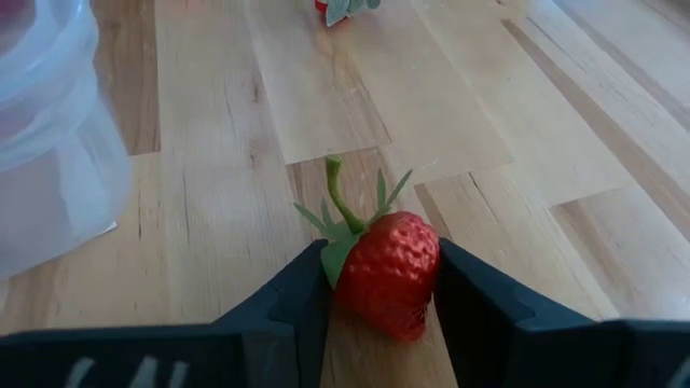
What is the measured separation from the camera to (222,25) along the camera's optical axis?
0.572 feet

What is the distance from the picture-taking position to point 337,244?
9.6cm

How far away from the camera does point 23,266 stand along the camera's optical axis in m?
0.103

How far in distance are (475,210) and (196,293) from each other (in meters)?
0.098

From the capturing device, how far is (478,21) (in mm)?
192

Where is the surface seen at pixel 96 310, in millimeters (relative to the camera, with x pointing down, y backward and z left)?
(34, -101, 74)

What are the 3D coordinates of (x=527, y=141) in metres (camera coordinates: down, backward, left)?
(-0.023, -0.148, -0.075)

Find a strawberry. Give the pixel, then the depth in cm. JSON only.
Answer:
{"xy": [390, 273], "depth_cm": 8.6}

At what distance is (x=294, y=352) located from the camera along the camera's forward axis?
0.061 metres

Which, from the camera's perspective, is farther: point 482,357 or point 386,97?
point 386,97

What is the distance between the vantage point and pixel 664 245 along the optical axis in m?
0.126

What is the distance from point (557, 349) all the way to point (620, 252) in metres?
0.099

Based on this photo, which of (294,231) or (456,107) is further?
(456,107)

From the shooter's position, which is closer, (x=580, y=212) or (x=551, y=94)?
(x=580, y=212)

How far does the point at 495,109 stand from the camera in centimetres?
15.7

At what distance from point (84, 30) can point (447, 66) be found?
0.147m

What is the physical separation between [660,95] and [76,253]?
0.254 metres

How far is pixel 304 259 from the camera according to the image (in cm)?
8.9
